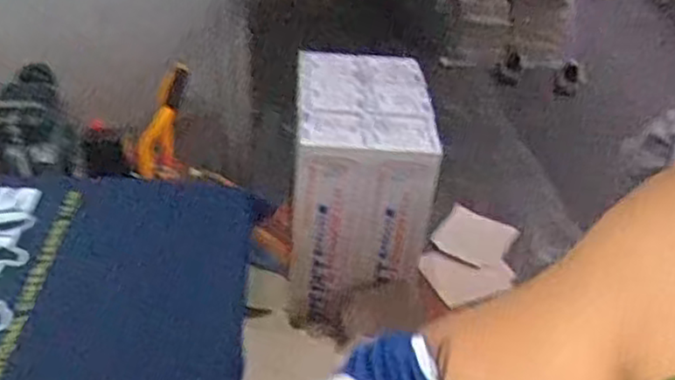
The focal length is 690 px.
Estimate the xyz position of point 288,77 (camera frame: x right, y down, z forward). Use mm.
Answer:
(-170, -396, 2428)

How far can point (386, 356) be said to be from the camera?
0.364 meters

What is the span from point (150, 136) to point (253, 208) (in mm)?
514

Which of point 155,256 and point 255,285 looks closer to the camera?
point 155,256

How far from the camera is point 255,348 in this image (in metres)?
1.765

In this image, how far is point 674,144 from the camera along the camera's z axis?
177.5cm

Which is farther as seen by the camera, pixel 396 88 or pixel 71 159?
pixel 396 88

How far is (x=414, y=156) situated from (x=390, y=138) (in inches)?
3.05

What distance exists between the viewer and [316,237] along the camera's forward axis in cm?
170.5

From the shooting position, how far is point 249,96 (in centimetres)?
243.2

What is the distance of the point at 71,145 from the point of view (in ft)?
4.422

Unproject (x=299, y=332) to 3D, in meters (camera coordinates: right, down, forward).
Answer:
(-0.099, 0.372, 1.808)

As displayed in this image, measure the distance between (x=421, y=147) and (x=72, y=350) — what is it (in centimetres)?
103.4

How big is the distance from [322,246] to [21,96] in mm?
764

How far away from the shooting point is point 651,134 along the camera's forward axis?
1.785 m

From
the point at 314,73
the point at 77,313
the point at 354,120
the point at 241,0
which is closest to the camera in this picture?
the point at 77,313

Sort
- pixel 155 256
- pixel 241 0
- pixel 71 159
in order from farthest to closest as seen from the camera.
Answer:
pixel 241 0, pixel 71 159, pixel 155 256

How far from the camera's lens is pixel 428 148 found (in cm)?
157.7

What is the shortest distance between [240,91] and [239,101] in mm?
50

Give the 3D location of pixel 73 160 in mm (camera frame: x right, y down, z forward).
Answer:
(-517, -58, 1364)

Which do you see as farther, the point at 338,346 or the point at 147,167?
the point at 338,346

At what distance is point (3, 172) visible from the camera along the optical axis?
136.1cm

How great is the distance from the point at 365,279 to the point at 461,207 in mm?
875
